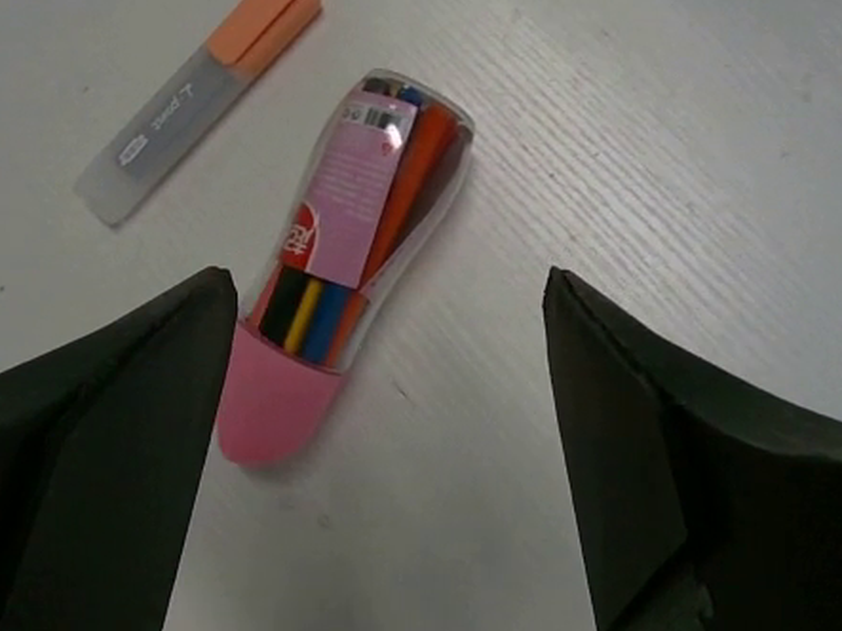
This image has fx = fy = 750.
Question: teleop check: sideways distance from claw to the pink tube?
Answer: Looks like 0.017 m to the left.

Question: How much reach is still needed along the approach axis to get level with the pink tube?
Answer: Approx. 0.049 m.

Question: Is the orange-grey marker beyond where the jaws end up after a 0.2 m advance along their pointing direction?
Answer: No

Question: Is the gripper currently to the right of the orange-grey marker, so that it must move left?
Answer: Yes

